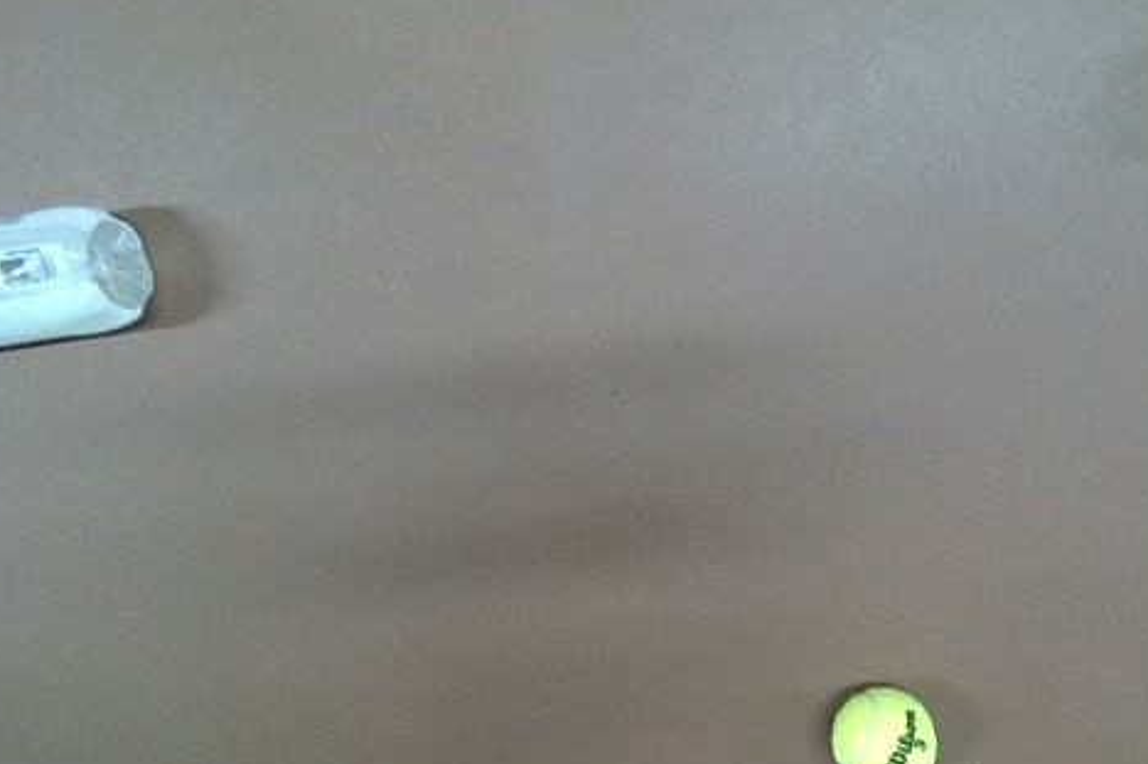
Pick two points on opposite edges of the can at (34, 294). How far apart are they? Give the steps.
True size ≈ 7.7 cm
Edge pixels: (23, 215), (42, 343)
Size in the image = sqrt((42 - 23)^2 + (343 - 215)^2) = 129 px
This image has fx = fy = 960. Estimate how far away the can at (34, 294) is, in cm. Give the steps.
Depth = focal length * true size / size in the image = 960 * 7.7 / 129 = 57.3 cm
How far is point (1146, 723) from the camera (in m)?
0.645
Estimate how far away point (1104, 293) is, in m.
0.573
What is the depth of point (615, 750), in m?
0.675
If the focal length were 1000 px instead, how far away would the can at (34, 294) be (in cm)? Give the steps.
Depth = focal length * true size / size in the image = 1000 * 7.7 / 129 = 59.7 cm
